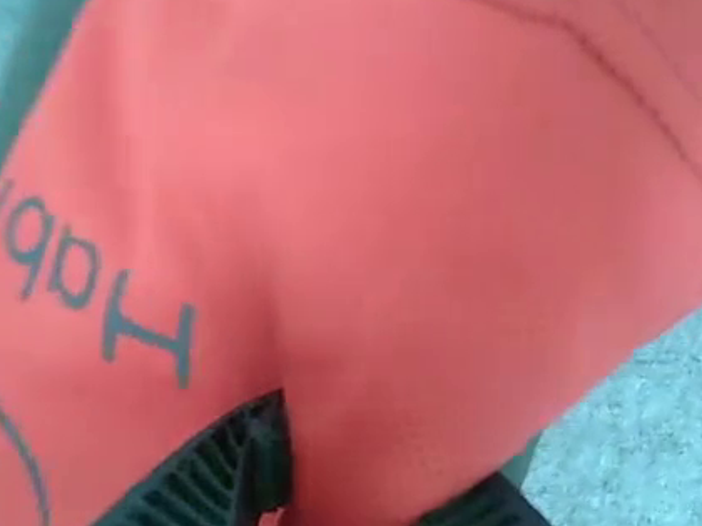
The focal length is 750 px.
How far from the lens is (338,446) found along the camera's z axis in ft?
0.392

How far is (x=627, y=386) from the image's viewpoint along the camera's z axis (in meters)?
0.282

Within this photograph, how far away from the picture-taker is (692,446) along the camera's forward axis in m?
0.291

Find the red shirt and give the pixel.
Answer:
(383,194)

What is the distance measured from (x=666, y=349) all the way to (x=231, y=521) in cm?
23.0

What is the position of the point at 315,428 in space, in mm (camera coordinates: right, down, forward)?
(-6, 27, 122)

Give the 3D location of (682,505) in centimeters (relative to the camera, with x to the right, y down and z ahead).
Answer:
(13.3, 9.7, 29.3)

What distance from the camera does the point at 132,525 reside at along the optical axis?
94mm

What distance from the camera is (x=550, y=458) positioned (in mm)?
277

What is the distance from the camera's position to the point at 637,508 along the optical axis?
0.946ft

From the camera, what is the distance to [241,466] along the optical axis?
110mm

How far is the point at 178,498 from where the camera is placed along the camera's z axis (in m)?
0.101
